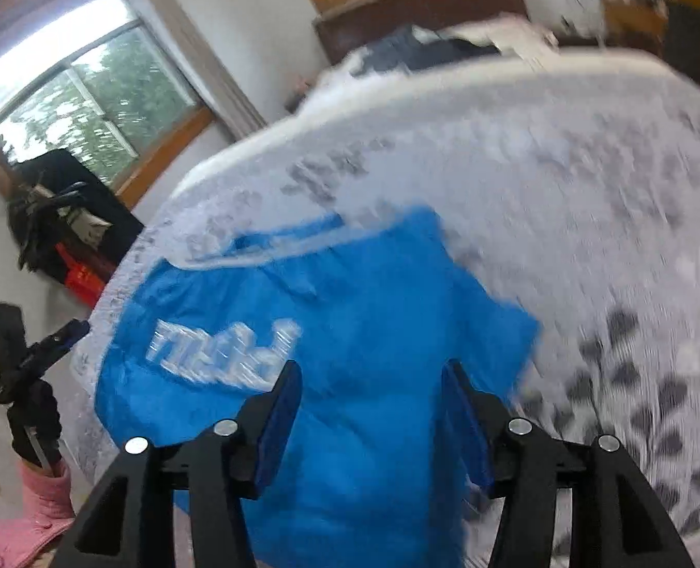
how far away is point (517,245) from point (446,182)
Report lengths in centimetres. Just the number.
12.0

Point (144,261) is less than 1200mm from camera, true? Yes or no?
Yes.

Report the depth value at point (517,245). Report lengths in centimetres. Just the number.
21.7

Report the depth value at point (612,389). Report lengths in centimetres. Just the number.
12.6

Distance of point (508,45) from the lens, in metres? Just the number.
1.315

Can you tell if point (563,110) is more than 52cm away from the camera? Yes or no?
No.

